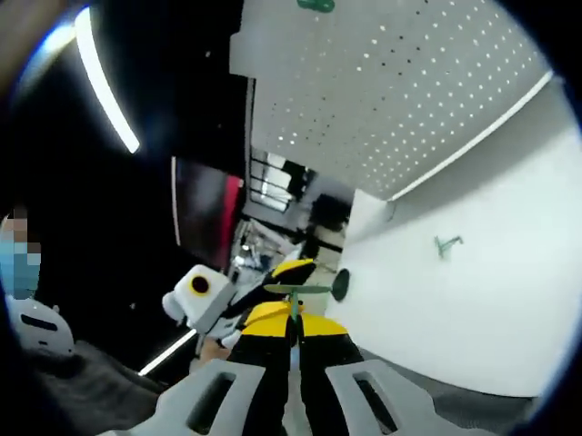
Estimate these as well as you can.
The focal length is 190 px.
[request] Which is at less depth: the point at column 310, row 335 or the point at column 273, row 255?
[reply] the point at column 310, row 335
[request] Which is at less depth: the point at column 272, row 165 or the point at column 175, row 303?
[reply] the point at column 175, row 303
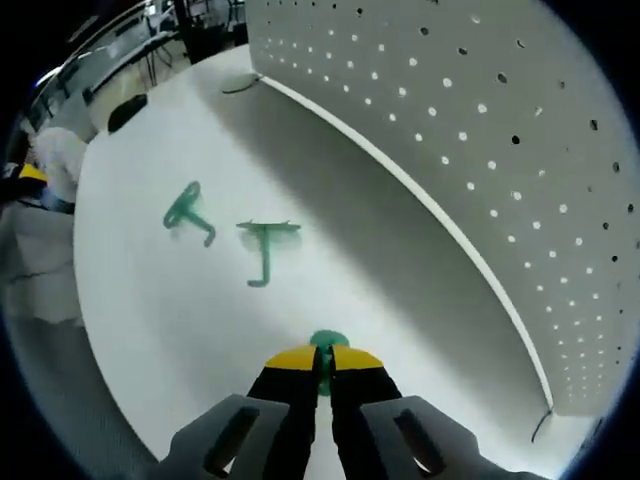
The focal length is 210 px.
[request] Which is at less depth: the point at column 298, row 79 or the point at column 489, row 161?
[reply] the point at column 489, row 161
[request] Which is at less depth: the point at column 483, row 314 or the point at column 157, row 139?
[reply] the point at column 483, row 314
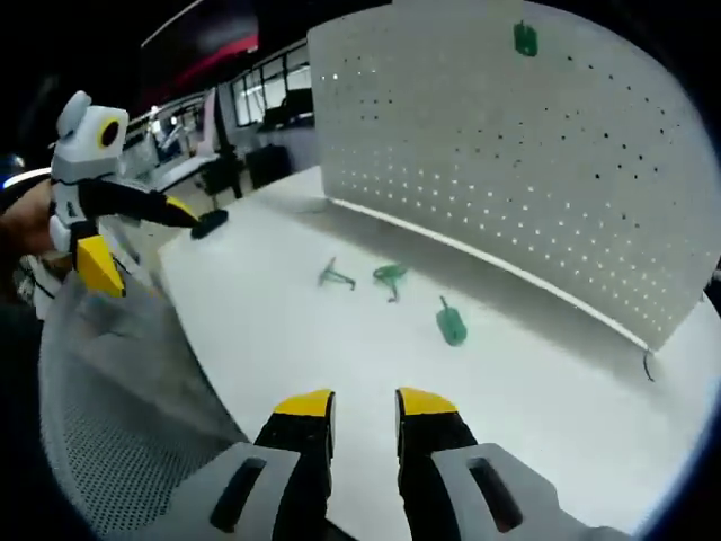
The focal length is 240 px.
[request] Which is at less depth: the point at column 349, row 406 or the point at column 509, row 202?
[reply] the point at column 349, row 406
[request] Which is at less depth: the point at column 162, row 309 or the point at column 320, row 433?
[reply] the point at column 320, row 433
